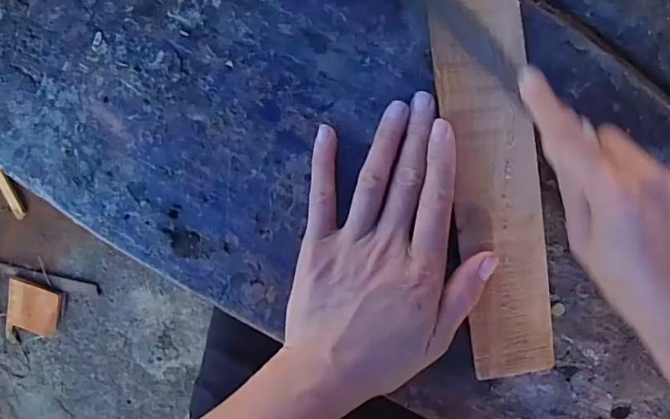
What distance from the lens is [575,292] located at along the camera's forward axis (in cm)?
29.7

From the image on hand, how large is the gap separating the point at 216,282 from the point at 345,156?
10.8 centimetres

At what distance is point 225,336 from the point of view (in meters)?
0.462

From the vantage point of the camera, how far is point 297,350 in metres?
0.278

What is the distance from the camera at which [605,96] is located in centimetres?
29.2

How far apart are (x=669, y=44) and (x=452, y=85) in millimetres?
159

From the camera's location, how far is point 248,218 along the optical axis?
1.009 feet

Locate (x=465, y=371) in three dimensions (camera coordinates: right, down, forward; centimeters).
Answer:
(8.1, 10.1, 30.4)

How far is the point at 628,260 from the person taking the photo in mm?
231

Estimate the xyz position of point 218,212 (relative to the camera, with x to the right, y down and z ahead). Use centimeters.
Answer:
(-7.1, 0.0, 30.8)

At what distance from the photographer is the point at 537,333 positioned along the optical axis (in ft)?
0.940

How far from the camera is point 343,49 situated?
298mm

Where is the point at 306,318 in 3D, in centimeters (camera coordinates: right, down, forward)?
(-1.6, 6.0, 28.3)

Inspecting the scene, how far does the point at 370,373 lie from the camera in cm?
26.7

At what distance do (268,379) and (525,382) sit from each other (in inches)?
6.43
